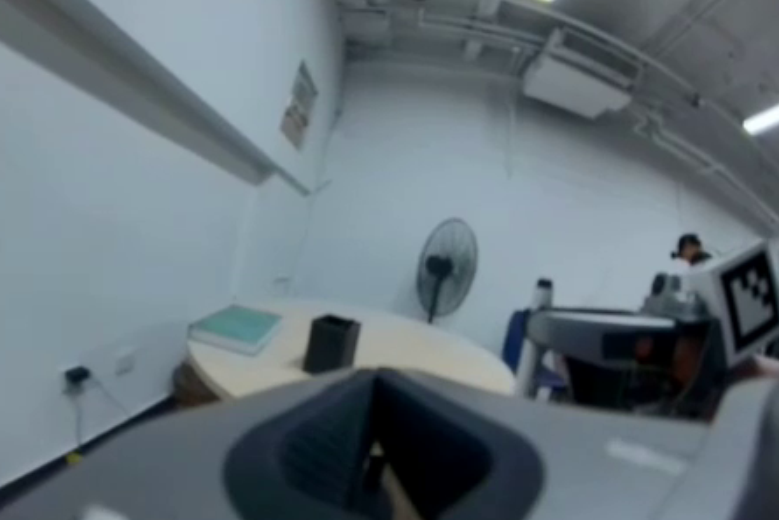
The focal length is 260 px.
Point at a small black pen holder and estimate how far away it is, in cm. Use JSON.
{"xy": [331, 342], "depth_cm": 51.0}
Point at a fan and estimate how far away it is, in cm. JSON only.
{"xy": [449, 261], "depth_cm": 202.6}
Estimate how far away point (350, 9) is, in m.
1.828
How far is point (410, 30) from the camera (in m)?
2.062
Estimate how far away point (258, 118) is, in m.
1.229
